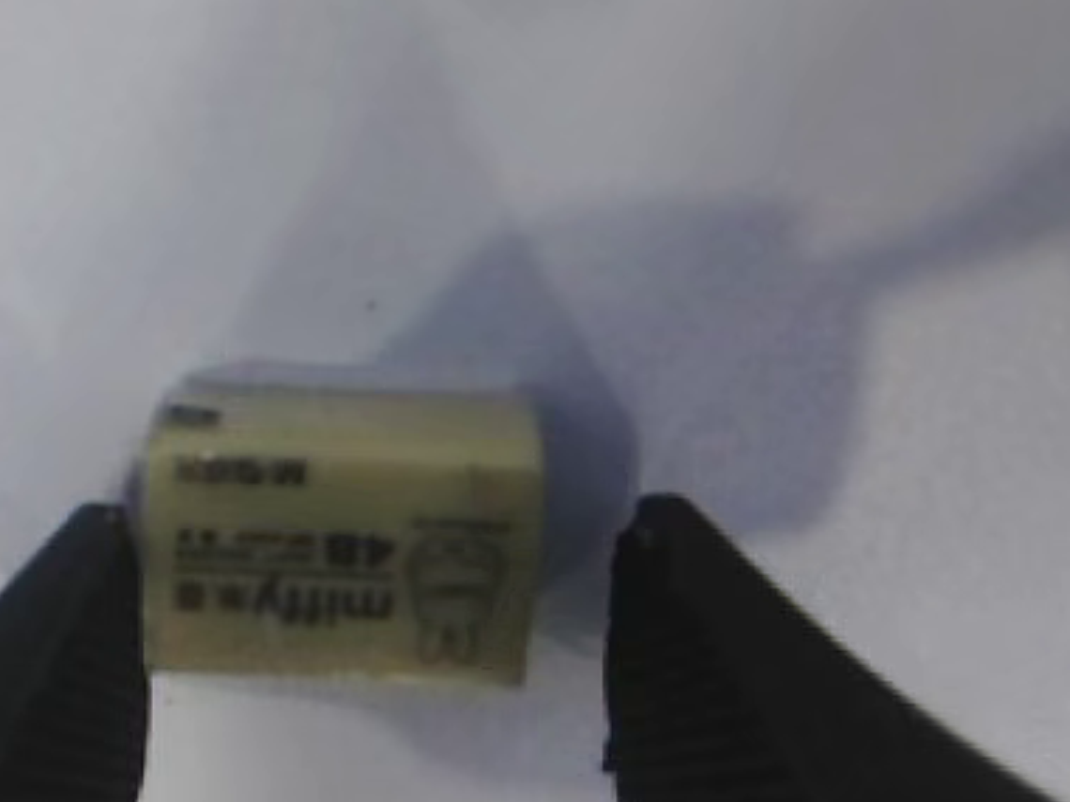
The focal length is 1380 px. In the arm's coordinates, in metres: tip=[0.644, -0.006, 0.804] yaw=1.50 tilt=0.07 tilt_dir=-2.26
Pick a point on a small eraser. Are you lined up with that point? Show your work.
Small eraser: at (342, 572)
Going straight down, the gripper lands at: (367, 541)
Offset right in the picture ~ -0.001 m
Offset up in the picture ~ 0.003 m
Picture right, in the arm's axes = (cos(yaw), sin(yaw)) = (cos(1.50), sin(1.50)) = (0.071, 0.997)
Picture up, in the arm's axes = (-sin(yaw), cos(yaw)) = (-0.997, 0.071)
Move = offset right * picture right + offset up * picture up = -0.001 * (0.071, 0.997) + 0.003 * (-0.997, 0.071) = (-0.003, -0.001) m
Target = tip + move = (0.644, -0.006) + (-0.003, -0.001) = (0.641, -0.007) m
Length of the move = sqrt((-0.003)**2 + (-0.001)**2) = 0.003 m
Lined up (within 0.02 m)? 0.003 < 0.02, so yes
